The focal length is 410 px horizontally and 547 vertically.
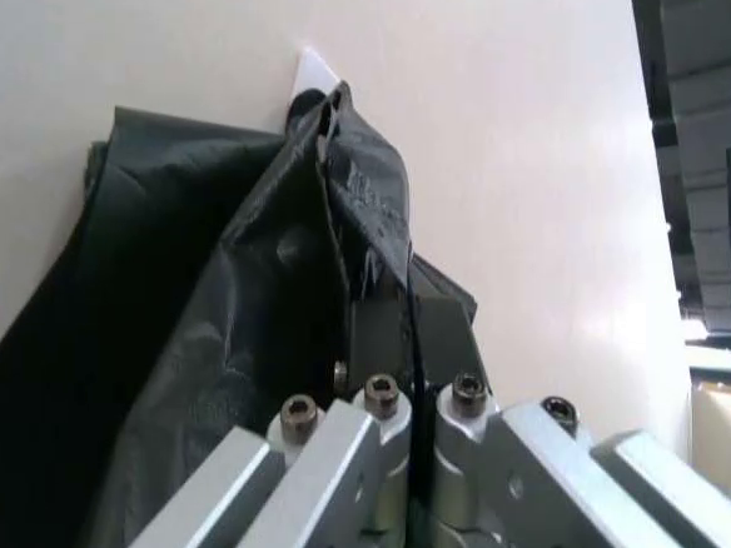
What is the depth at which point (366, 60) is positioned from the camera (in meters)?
0.400

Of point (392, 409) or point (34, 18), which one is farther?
point (34, 18)

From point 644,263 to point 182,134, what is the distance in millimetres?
1450

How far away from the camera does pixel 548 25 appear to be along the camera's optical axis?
0.806 m

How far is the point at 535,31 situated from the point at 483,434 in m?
0.803

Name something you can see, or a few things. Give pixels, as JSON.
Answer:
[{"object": "garbage bag", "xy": [215, 334]}]

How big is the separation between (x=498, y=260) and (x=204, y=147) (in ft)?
1.637

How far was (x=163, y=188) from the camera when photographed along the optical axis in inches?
7.81

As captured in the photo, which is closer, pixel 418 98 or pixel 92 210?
pixel 92 210

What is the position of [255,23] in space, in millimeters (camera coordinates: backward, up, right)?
(-305, 140, -81)

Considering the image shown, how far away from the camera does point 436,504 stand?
96 millimetres

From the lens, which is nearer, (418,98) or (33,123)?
(33,123)

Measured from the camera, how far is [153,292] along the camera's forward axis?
196mm

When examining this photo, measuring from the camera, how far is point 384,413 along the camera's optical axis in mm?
91

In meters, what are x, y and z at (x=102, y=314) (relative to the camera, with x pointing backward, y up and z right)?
(-0.181, -0.014, -0.119)

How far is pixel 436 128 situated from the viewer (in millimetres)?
495

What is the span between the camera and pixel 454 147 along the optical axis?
529 millimetres

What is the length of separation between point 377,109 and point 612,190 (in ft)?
3.159
